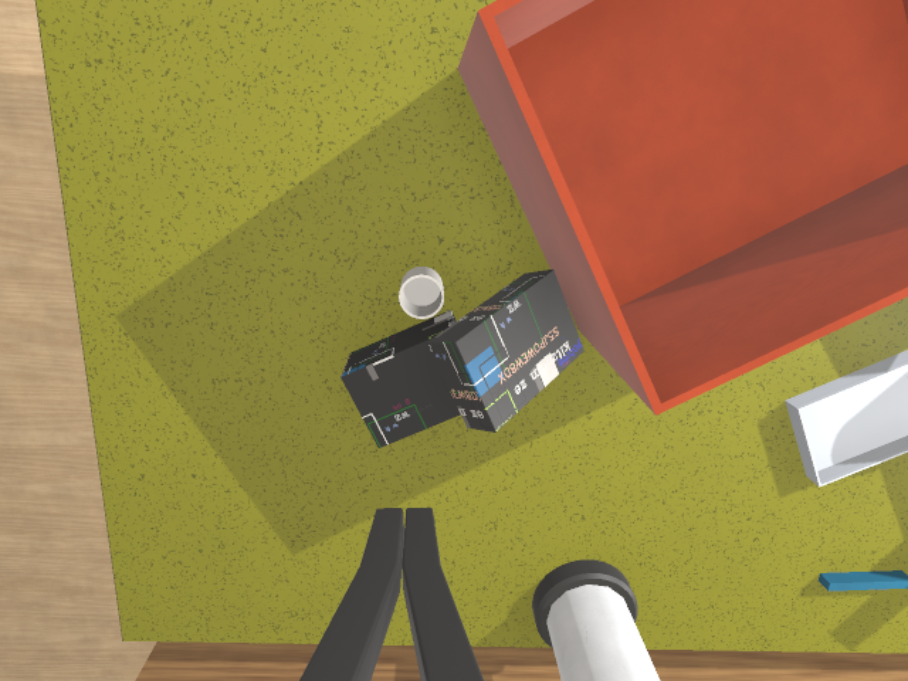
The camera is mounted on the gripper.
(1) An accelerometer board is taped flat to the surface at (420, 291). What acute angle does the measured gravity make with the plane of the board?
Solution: around 90 deg
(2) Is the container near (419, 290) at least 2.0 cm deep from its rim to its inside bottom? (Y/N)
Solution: Y
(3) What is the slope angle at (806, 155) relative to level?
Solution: around 0 deg
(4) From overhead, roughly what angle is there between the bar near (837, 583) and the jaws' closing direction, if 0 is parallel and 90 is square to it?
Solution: around 0 deg
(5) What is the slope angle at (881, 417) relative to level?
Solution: around 0 deg
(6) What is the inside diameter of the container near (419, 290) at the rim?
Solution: around 2.7 cm
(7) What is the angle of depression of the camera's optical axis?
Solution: around 72 deg
